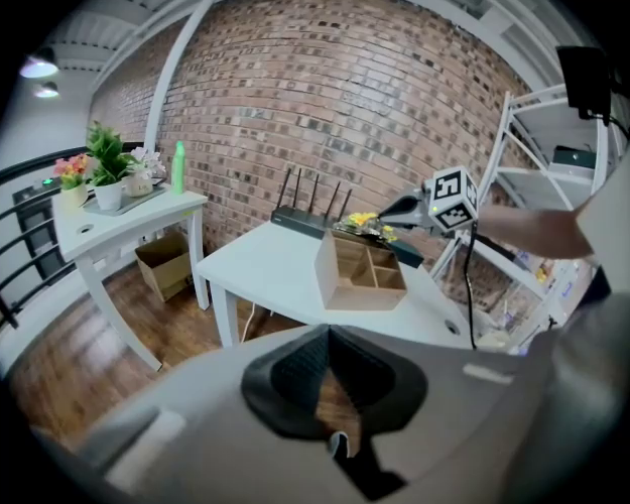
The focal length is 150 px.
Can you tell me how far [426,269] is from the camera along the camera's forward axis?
0.81 meters

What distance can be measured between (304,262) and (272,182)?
0.56 meters

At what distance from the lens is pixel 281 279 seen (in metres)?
0.34

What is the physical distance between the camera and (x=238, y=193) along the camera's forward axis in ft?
2.66

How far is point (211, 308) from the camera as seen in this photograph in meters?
0.92

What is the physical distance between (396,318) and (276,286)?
30.1 cm

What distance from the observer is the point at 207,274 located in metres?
0.28

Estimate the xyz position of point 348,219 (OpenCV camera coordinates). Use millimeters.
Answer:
(119, -118, 530)

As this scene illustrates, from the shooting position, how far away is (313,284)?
0.36m

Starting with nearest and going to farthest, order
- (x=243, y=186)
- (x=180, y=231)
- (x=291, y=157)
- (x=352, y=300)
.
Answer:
(x=352, y=300) < (x=291, y=157) < (x=243, y=186) < (x=180, y=231)

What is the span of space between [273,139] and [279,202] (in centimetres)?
35.6

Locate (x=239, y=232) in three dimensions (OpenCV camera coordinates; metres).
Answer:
(-0.489, -0.126, 0.924)

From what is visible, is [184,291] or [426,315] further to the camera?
[184,291]

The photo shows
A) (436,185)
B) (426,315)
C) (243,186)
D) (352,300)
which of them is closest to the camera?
(436,185)

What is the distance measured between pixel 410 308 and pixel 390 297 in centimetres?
13.4

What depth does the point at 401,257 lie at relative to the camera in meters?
0.65

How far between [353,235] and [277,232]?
0.27 metres

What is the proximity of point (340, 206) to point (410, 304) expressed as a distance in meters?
0.56

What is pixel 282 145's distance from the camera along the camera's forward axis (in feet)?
2.19

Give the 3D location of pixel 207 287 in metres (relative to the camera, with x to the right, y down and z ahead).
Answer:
(-0.810, 0.271, 0.996)

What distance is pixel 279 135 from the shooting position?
2.116 ft

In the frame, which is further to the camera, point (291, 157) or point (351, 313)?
point (291, 157)

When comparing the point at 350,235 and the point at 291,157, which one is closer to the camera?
the point at 350,235
